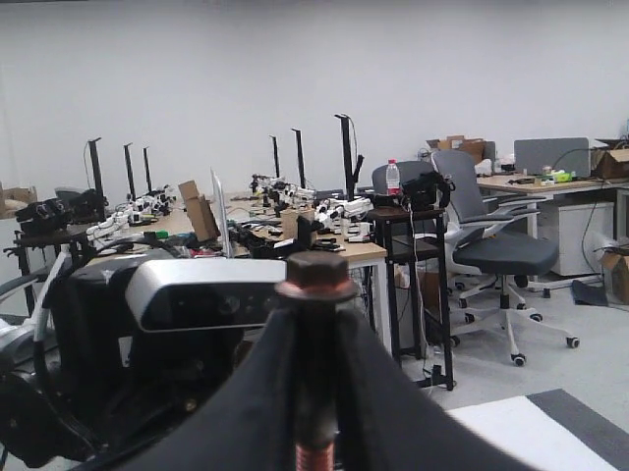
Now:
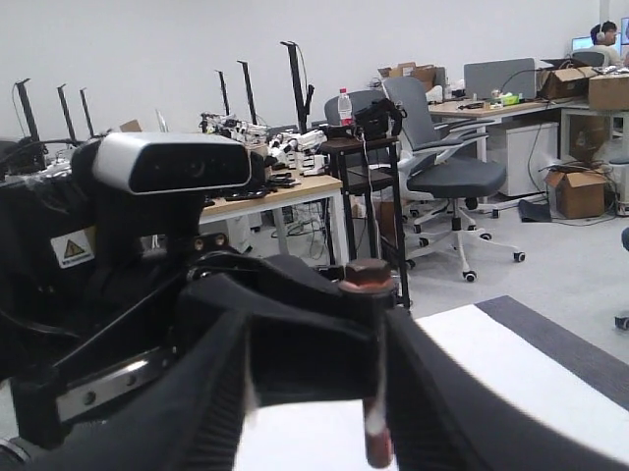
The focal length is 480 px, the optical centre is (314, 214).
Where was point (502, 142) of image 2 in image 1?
[554, 219]
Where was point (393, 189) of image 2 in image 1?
[439, 261]
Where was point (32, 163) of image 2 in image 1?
[93, 214]
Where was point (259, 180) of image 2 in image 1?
[305, 243]
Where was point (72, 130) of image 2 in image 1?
[132, 185]
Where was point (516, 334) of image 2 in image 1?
[572, 434]
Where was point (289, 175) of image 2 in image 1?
[334, 240]
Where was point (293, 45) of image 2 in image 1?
[346, 118]
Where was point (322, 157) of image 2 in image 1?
[368, 225]
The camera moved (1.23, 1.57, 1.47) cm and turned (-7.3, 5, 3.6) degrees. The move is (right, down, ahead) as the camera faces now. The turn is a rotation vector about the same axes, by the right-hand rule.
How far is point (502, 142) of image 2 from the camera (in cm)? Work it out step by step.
Match in image 1: (554, 219)
Lens distortion: small
Corrected for the turn = (554, 219) rotated by (7.3, -5, -3.6) degrees = (503, 145)
Parallax in y = 145 - 142 = 3 px, too small to triangulate
Depth ≈ 347.8 cm
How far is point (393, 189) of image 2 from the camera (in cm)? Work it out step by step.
Match in image 1: (439, 261)
Lens distortion: small
Corrected for the turn = (439, 261) rotated by (7.3, -5, -3.6) degrees = (396, 193)
Parallax in y = 193 - 189 = 4 px, too small to triangulate
Depth ≈ 226.8 cm
